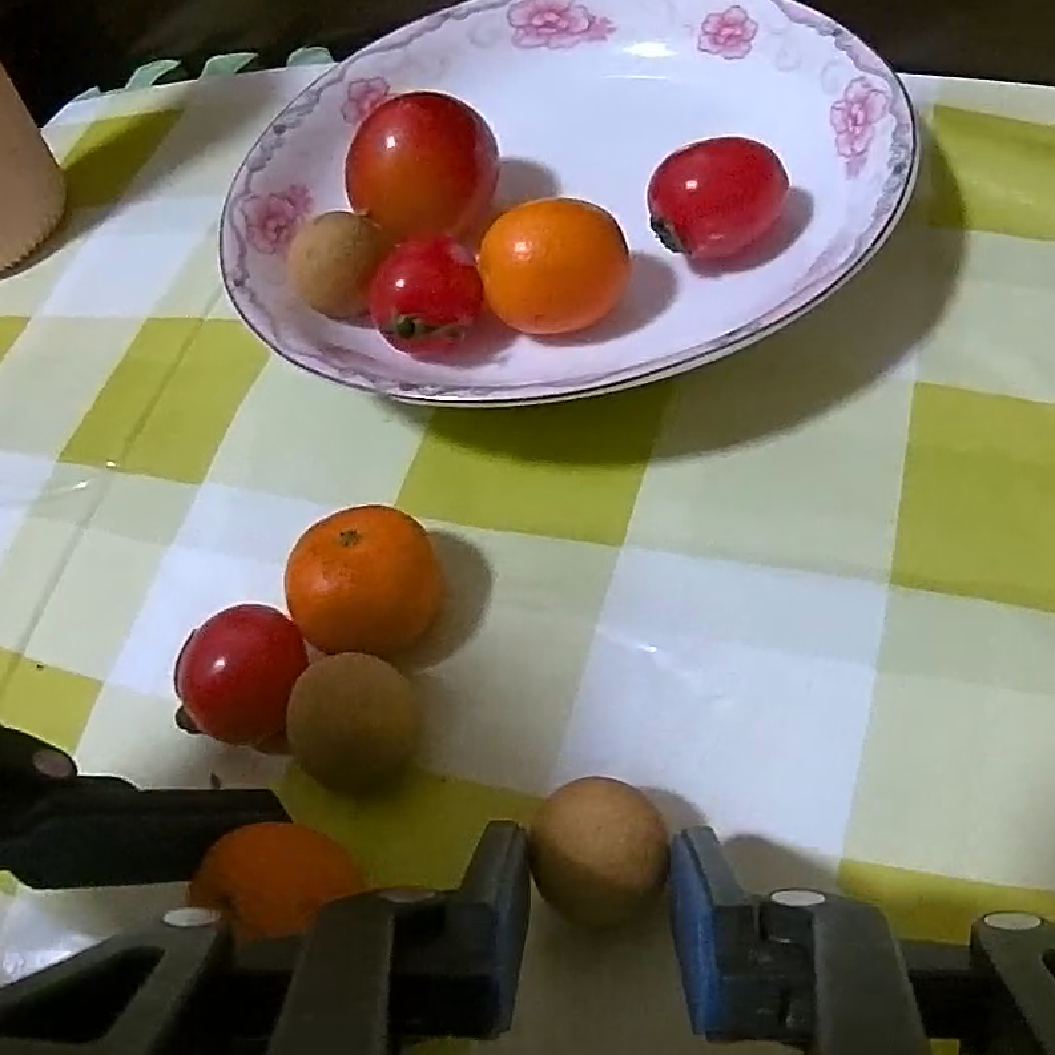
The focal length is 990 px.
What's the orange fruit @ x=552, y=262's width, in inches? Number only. 1.4
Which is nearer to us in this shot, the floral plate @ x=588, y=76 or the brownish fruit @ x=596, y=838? brownish fruit
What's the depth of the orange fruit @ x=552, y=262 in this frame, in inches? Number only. 8.5
